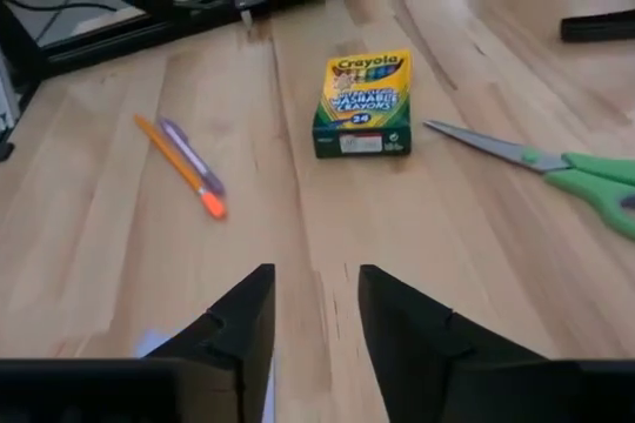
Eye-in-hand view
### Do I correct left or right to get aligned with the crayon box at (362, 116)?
right

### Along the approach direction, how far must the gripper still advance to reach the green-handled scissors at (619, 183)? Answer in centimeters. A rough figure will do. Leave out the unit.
11

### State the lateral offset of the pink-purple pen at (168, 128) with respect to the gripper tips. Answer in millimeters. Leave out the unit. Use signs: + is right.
-125

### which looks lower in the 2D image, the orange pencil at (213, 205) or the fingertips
the fingertips

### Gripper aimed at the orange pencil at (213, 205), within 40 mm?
no

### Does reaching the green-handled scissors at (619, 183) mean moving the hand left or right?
right

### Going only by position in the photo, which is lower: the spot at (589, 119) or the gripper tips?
the gripper tips

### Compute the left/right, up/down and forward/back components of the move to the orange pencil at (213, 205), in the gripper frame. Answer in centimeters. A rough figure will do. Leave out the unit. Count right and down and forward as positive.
[-7, 4, 18]

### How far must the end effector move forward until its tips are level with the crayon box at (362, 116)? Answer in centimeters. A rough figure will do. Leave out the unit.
19

